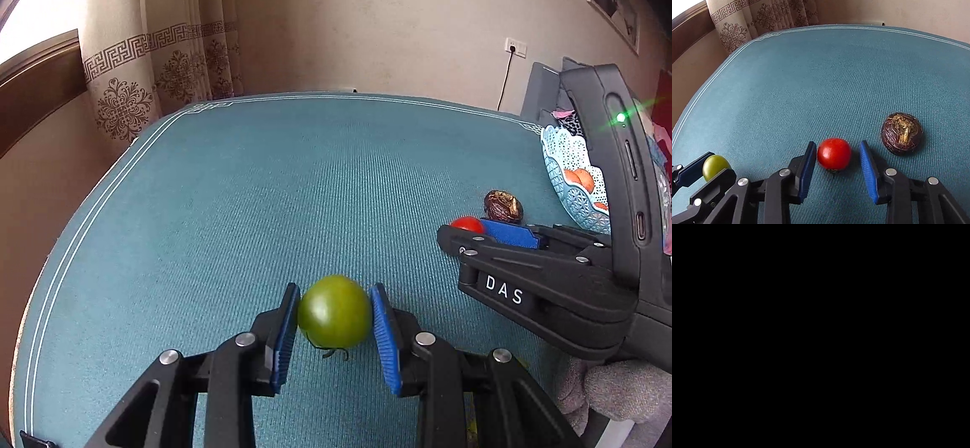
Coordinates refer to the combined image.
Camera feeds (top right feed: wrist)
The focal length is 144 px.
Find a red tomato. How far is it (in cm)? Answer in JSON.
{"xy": [834, 153], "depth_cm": 10.7}
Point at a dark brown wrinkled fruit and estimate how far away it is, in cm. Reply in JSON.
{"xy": [901, 133], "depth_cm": 10.9}
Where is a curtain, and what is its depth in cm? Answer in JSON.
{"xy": [765, 5], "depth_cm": 46.5}
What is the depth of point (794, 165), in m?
0.088
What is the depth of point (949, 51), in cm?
22.6
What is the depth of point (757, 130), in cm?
15.4
